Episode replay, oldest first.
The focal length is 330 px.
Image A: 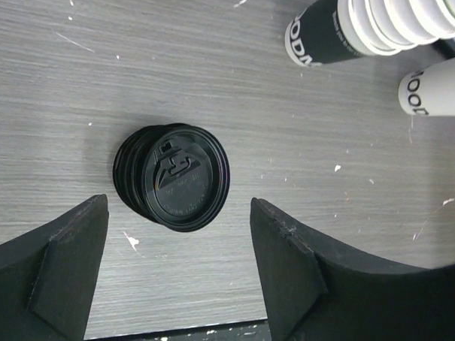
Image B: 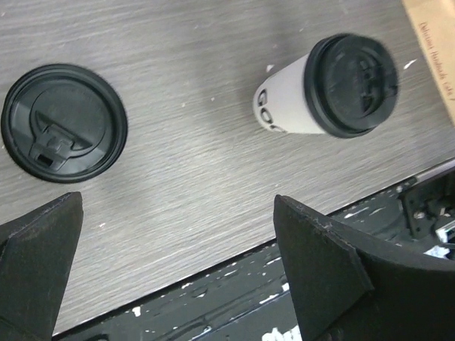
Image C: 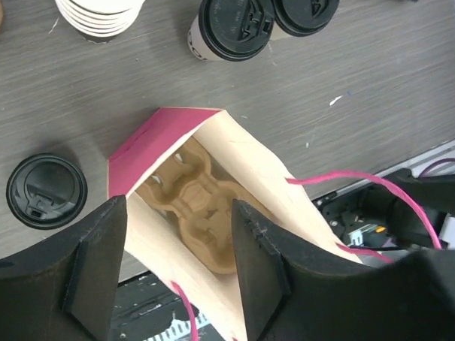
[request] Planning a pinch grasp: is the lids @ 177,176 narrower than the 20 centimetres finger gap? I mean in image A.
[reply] yes
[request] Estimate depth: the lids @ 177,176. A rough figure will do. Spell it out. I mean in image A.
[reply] twenty-nine centimetres
